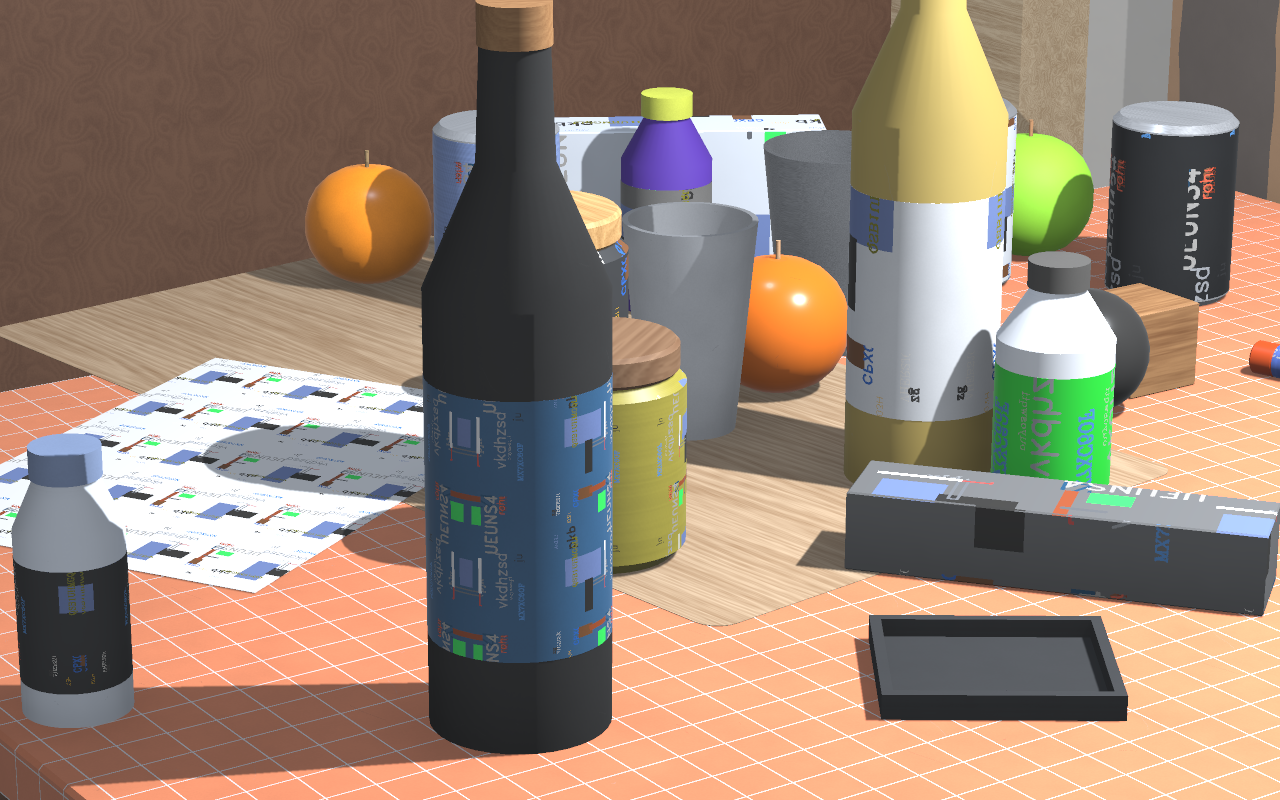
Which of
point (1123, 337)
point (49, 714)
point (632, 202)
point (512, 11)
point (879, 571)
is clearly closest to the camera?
point (512, 11)

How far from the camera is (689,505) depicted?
1.594 metres

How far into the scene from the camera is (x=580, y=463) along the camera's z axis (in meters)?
1.286

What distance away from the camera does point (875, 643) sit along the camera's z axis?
1398 mm

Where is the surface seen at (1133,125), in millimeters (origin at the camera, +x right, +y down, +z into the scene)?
(289, -161, 1901)

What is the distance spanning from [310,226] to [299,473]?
338 mm

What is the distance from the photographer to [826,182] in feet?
5.862

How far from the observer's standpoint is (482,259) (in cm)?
126.1

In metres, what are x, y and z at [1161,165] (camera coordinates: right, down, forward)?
(0.304, -0.137, 1.894)

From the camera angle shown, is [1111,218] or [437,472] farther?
[1111,218]

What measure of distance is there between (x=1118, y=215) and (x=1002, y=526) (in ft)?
1.594

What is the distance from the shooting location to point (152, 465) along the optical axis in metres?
1.648

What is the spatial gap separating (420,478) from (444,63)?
699 mm

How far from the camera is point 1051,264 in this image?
154.7 centimetres

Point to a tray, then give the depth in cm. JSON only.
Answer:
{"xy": [995, 668], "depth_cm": 139.3}

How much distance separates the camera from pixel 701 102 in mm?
2410

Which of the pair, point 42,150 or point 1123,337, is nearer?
point 1123,337

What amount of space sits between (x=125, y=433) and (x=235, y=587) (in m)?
0.234
